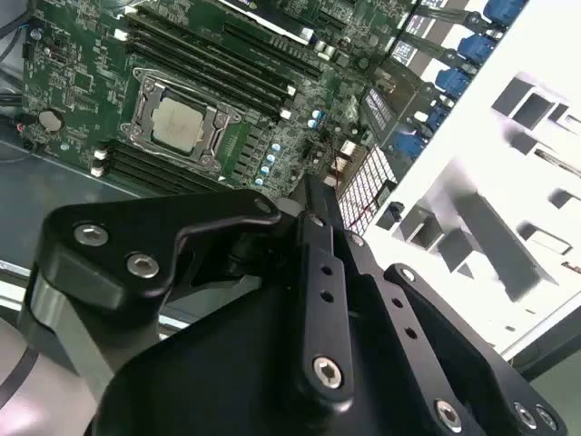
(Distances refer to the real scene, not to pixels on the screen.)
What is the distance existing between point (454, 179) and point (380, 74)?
0.549 feet

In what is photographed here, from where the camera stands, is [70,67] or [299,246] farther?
[70,67]

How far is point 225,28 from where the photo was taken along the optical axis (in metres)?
0.296

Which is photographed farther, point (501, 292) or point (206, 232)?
point (501, 292)

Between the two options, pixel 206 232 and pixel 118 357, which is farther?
pixel 206 232

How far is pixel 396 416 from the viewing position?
0.070 meters

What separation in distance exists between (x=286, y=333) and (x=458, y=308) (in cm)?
47.7

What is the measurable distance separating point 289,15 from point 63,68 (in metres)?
0.207

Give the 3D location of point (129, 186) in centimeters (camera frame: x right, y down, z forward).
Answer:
(-16.9, -3.0, 37.8)

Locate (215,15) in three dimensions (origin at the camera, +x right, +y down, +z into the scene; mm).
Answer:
(-60, -163, 292)

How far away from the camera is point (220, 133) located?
0.342 metres

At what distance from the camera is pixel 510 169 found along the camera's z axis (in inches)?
14.43

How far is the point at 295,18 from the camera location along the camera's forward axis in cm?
29.0

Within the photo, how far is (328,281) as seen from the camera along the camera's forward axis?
0.299 ft

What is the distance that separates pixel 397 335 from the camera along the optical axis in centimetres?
8.2

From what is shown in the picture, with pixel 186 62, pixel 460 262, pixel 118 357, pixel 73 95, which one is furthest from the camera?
pixel 460 262

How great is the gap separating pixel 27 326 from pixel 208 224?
0.047 metres

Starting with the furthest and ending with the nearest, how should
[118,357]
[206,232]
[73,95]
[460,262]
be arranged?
1. [460,262]
2. [73,95]
3. [206,232]
4. [118,357]

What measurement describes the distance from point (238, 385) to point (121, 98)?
33.5 centimetres

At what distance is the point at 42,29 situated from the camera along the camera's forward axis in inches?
11.88

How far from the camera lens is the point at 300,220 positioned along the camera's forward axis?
126 millimetres

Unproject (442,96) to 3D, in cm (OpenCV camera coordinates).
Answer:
(9.0, -6.9, 20.9)

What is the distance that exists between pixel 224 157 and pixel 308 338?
308 mm
